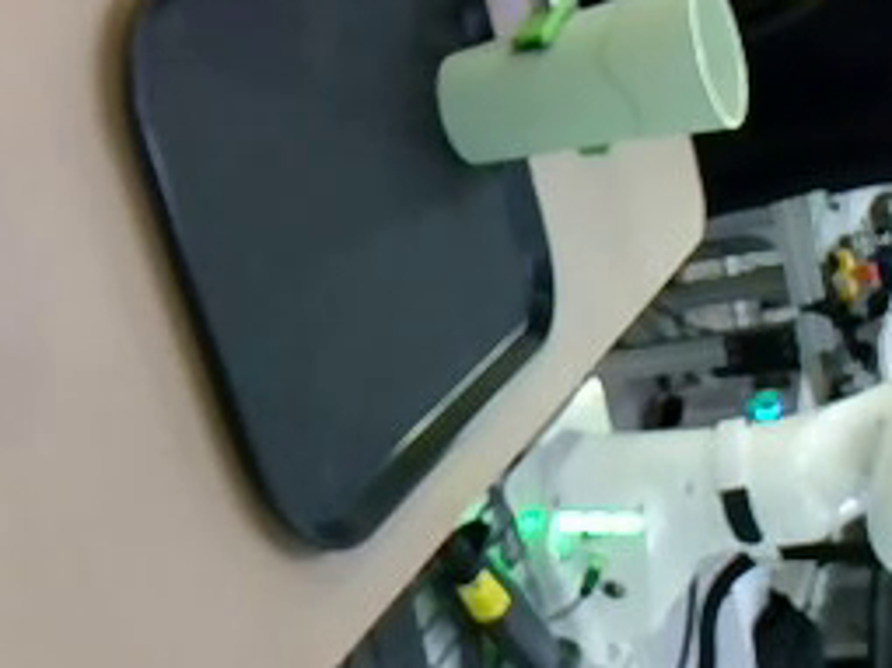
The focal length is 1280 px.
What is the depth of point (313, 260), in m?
0.576
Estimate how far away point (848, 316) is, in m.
2.550
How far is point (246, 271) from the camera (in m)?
0.528
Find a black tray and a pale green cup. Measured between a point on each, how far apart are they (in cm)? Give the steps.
Black tray: pixel (362, 271), depth ≈ 61.3 cm
Pale green cup: pixel (652, 61), depth ≈ 64.2 cm
Offset across the image ≈ 18.2 cm
Depth offset = 64.2 - 61.3 = 2.9 cm
Distance = sqrt(offset across the image^2 + depth offset^2) = sqrt(18.2^2 + 2.9^2) = 18.4 cm
